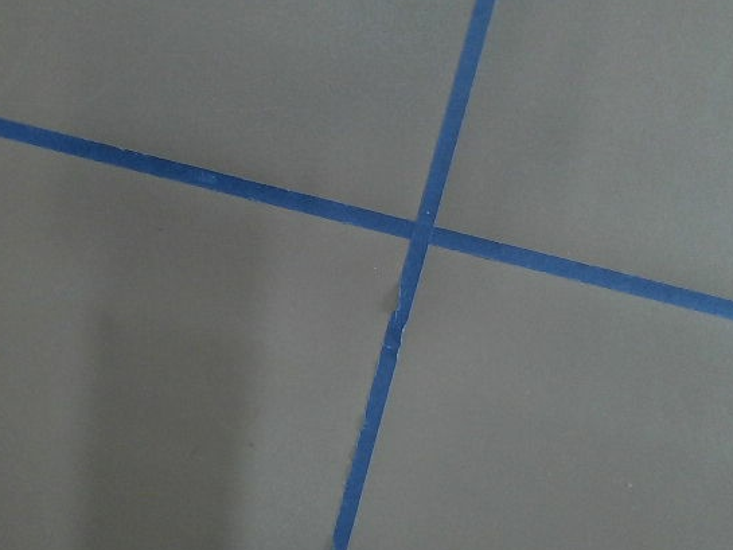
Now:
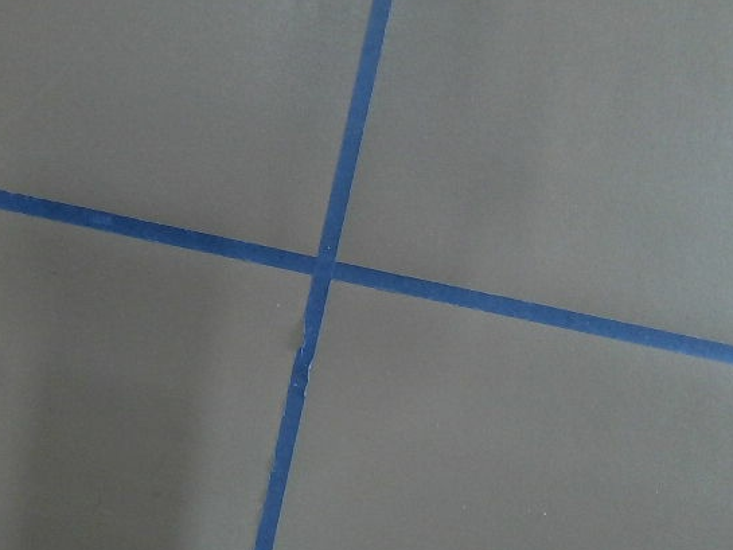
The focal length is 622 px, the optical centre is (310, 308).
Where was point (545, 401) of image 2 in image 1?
[637, 374]
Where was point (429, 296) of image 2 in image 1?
[527, 264]
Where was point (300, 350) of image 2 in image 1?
[394, 313]
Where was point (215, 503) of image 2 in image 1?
[306, 457]
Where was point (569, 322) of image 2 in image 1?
[668, 295]
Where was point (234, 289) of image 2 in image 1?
[332, 251]
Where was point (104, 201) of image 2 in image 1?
[208, 159]
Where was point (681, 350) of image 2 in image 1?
out of view
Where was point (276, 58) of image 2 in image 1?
[384, 18]
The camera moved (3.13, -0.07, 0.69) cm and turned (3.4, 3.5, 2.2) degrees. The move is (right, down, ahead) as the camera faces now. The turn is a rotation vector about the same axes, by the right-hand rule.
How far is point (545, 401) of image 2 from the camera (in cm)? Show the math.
Same point in image 1: (637, 374)
Lens distortion: small
With the camera's turn undone = (637, 374) rotated by (-3.4, -3.5, -2.2) degrees = (595, 397)
Parallax in x = 595 - 545 = 50 px
Pixels from centre = 595 - 310 = 285 px
Depth = (focal length × move right - pixels from centre × move ahead) / parallax = (622 × 3.13 - 285 × 0.69) / 50 = (1946.86 - 196.65) / 50 = 1750.21 / 50 = 35.0 cm
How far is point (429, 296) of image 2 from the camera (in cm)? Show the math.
Same point in image 1: (527, 264)
Lens distortion: small
With the camera's turn undone = (527, 264) rotated by (-3.4, -3.5, -2.2) degrees = (484, 294)
Parallax in x = 484 - 429 = 55 px
Pixels from centre = 484 - 310 = 174 px
Depth = (focal length × move right - pixels from centre × move ahead) / parallax = (622 × 3.13 - 174 × 0.69) / 55 = (1946.86 - 120.06) / 55 = 1826.8 / 55 = 33.2 cm
